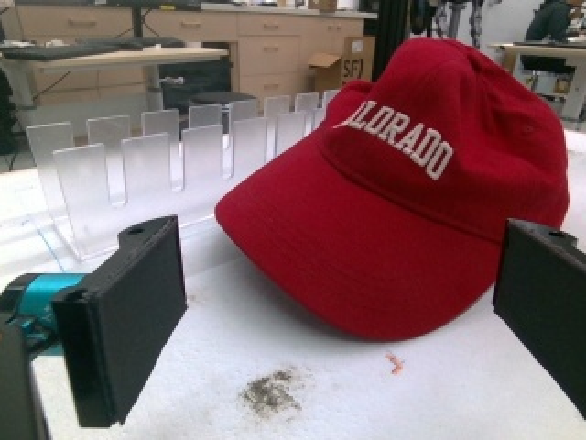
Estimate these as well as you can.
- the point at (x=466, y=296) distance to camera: 19.7 cm
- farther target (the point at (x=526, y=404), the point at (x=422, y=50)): The point at (x=422, y=50)
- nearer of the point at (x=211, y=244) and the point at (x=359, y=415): The point at (x=359, y=415)
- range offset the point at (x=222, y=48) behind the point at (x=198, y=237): 238.4 cm
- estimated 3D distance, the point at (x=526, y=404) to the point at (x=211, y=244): 18.3 cm
